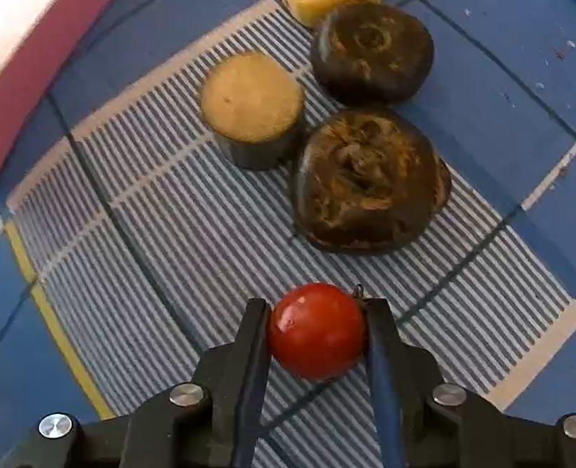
Between pixel (496, 121) and pixel (474, 447), the object deeper in the scene is pixel (496, 121).
The distance from the camera to pixel (105, 362) is 139 millimetres.
Seen from the camera, pixel (520, 256) lies at a depth of 132 millimetres.
Pixel (341, 298) sits 111 millimetres from the camera.
